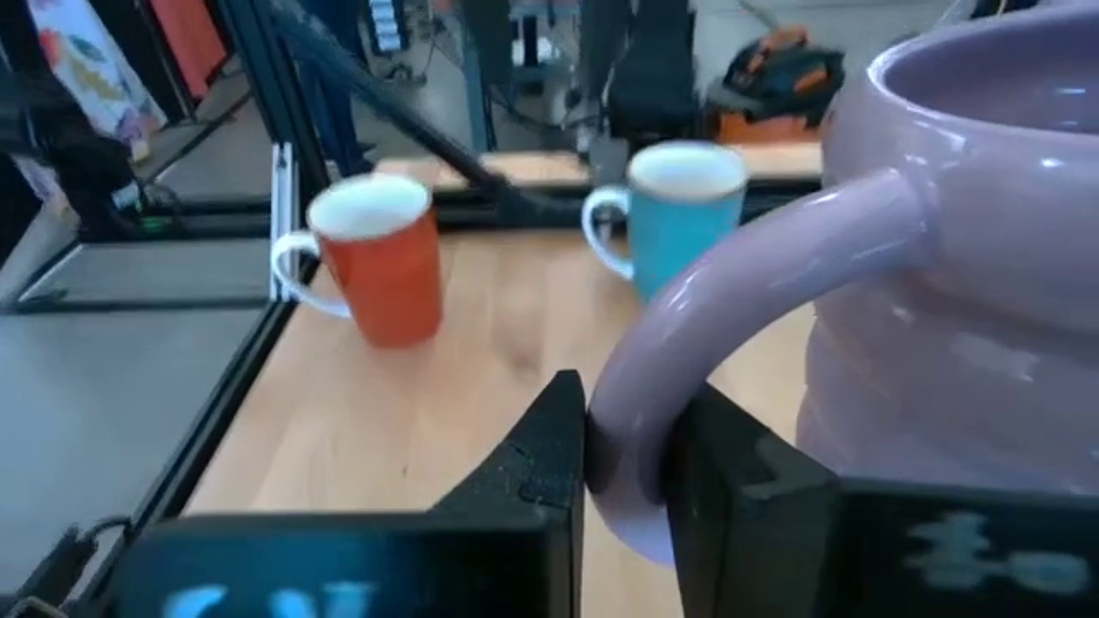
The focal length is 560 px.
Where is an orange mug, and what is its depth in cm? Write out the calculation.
Pixel: (371, 234)
Opposite edges: (270, 260), (438, 260)
Apparent size = 438 - 270 = 168 px
Physical size ≈ 12.6 cm
Depth = focal length × physical size / apparent size = 560 × 12.6 / 168 = 42.0 cm
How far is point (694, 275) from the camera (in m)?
0.077
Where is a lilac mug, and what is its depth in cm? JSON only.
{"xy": [940, 246], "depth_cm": 7.1}
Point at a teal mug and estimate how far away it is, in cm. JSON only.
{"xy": [680, 199], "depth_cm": 41.3}
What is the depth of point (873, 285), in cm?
9.1
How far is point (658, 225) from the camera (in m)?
0.432
